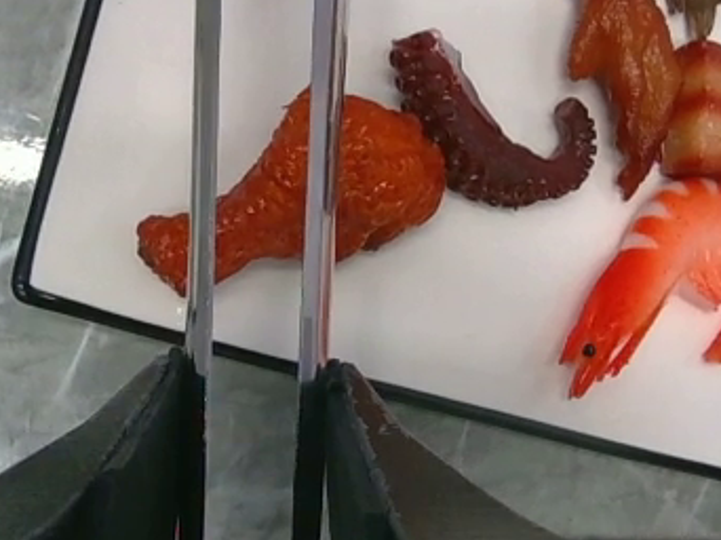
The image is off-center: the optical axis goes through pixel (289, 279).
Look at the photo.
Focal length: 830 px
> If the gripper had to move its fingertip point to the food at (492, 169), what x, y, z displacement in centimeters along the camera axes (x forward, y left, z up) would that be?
(5.3, -5.5, 4.5)
